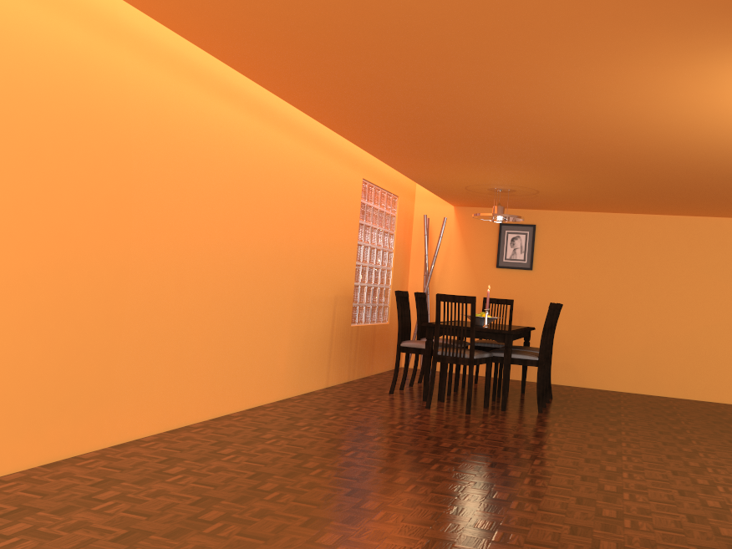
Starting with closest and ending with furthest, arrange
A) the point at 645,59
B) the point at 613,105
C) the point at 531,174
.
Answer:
1. the point at 645,59
2. the point at 613,105
3. the point at 531,174

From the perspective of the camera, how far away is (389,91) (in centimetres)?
344

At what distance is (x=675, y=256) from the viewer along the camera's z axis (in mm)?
6960

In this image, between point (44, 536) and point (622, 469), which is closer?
point (44, 536)

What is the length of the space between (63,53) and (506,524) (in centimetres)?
243

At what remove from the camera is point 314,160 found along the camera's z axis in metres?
5.25

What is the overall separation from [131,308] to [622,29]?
2.35 meters

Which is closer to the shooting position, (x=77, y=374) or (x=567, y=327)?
(x=77, y=374)

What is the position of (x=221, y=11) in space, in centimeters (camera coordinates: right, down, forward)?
(-50, -91, 259)

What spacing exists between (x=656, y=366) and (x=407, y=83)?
15.7 ft

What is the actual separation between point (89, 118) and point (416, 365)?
380 cm

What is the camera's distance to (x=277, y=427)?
4046mm

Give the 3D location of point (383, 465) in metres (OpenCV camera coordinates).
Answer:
(0.08, 0.87, 3.36)

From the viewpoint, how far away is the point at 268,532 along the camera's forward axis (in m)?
2.34

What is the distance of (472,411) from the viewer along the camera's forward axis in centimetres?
513

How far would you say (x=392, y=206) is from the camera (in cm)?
713

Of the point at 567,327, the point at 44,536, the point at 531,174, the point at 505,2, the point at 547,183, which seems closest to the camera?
the point at 44,536

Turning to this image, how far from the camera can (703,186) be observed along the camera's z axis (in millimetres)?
5292

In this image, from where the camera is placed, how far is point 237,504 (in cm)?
261

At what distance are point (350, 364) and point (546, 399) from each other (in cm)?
164

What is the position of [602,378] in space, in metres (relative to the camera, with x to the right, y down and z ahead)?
(2.29, 1.01, 7.12)

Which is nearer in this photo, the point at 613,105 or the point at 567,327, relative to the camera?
the point at 613,105

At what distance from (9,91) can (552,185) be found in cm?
413
